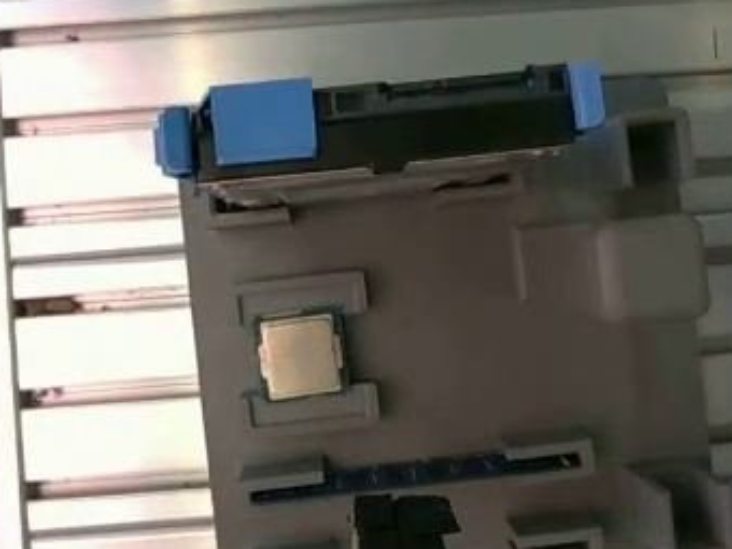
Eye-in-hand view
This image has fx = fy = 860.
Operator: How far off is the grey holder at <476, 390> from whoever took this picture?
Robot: Close to 37.5 centimetres.
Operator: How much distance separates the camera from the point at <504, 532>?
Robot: It's about 37.8 centimetres away.
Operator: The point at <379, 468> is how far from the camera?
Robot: 37.2 centimetres.
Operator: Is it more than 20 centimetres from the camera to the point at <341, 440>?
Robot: Yes.
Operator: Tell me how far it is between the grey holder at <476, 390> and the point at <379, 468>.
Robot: Around 5.3 centimetres, point to point.
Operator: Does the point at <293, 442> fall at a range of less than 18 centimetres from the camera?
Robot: No.
